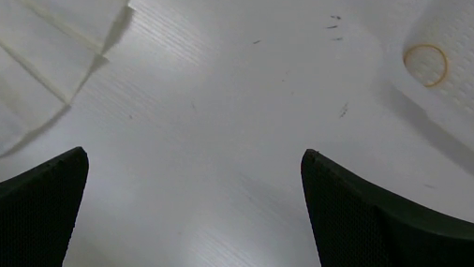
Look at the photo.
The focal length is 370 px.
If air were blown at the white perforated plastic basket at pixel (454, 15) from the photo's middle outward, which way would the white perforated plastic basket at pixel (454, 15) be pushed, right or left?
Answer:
right
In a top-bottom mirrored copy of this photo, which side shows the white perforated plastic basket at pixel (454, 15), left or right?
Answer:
right
